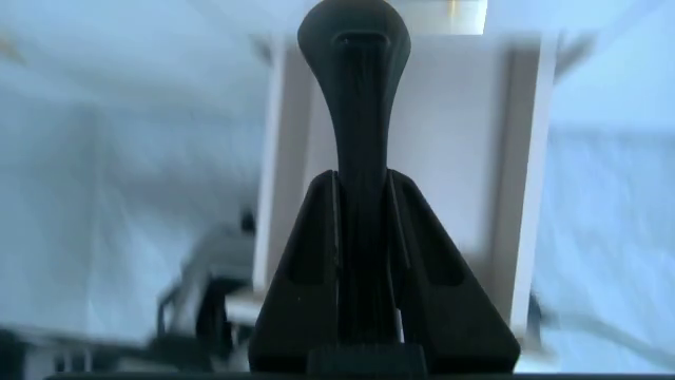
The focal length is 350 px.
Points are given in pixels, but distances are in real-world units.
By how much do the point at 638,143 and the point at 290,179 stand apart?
0.783 m

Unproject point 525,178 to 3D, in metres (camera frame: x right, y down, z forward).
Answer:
(0.241, -0.013, 0.436)

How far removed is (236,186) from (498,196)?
0.740 m

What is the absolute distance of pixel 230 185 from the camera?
1033mm

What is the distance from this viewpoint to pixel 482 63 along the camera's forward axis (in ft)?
1.686

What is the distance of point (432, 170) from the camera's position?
55.4 centimetres

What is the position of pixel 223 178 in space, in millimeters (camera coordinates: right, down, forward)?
(-340, -31, 1036)

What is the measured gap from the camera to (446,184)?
0.550 meters

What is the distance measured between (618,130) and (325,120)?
0.670 m

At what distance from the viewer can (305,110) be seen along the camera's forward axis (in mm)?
560

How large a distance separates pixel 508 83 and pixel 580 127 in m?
0.391

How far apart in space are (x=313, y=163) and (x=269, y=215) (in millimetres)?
133

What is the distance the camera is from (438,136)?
547mm

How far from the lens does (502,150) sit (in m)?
0.525

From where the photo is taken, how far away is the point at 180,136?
105.0 centimetres

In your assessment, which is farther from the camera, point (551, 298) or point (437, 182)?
point (551, 298)

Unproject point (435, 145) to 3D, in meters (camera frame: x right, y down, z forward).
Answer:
(0.157, -0.070, 0.549)

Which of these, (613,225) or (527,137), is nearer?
(527,137)

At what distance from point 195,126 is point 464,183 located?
813mm

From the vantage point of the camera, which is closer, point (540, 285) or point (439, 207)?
point (439, 207)

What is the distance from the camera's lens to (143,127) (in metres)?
1.078
